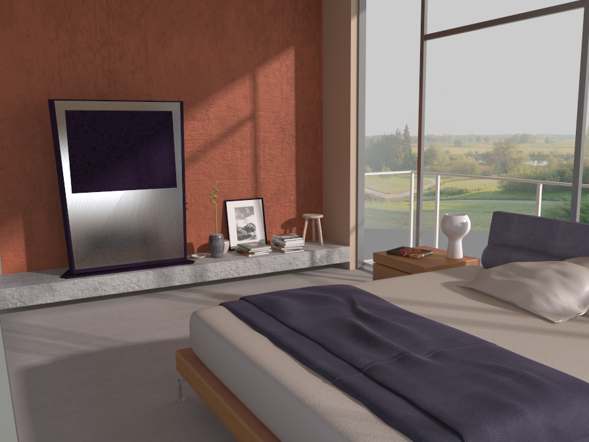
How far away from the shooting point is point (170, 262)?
5.72m

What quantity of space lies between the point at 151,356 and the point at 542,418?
282cm

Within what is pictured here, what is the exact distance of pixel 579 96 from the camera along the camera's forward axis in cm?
406

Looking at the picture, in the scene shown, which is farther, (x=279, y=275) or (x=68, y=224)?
(x=279, y=275)

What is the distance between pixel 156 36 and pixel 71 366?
3396 millimetres

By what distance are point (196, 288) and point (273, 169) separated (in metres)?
1.65

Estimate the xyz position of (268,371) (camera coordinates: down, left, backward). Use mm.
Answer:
(631, 109, -2431)

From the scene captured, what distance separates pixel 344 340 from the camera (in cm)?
267

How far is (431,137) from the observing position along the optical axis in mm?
22554

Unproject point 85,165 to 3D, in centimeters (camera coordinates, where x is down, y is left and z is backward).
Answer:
(-50, 187, -524)

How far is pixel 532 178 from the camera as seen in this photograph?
22.1m

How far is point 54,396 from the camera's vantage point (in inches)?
137

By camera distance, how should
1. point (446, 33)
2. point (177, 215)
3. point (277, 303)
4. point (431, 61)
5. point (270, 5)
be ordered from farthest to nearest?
1. point (431, 61)
2. point (270, 5)
3. point (177, 215)
4. point (446, 33)
5. point (277, 303)

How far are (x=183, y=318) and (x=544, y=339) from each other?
3062 mm

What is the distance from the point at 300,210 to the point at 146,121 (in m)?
2.17

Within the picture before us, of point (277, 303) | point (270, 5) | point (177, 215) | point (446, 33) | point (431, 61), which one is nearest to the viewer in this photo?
point (277, 303)

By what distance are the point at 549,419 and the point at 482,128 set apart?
21.5 metres

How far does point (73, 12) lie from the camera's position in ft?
17.8

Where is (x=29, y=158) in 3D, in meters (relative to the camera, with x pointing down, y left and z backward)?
(-0.58, 2.45, -5.40)

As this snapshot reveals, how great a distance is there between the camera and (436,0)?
2180cm

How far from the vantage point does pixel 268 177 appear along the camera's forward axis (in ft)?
21.7

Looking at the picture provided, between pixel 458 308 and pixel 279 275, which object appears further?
pixel 279 275

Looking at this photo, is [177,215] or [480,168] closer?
[177,215]
